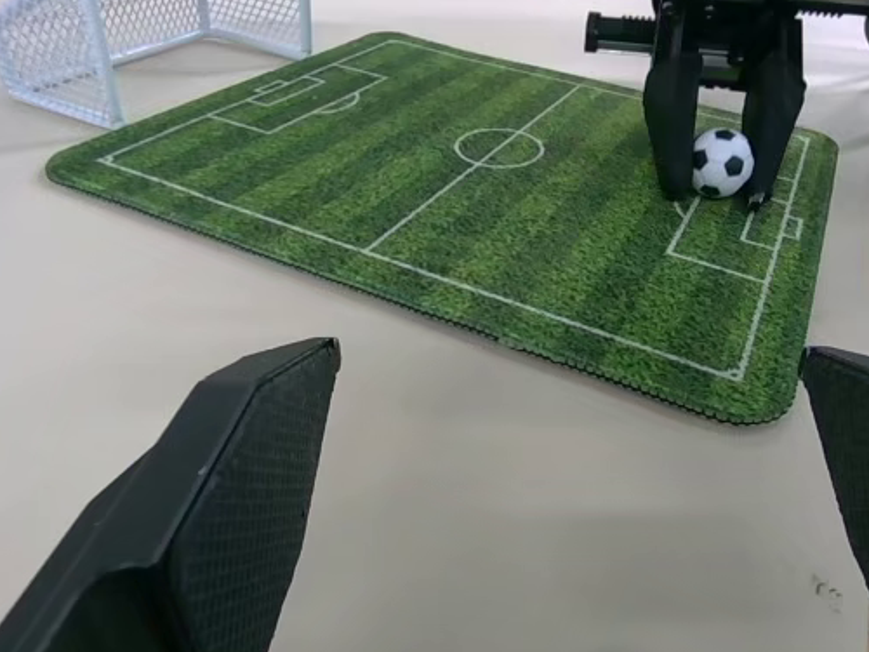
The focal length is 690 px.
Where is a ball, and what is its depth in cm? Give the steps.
Position in the image: (722, 160)
Opposite edges: (723, 129), (723, 197)
Span in the image = 197 - 129 = 68 px
Real span: about 2.2 cm
Distance from the camera = focal length * real span / span in the image = 690 * 2.2 / 68 = 22.3 cm
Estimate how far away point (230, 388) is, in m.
0.08
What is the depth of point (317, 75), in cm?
29.7
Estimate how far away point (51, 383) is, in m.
0.14
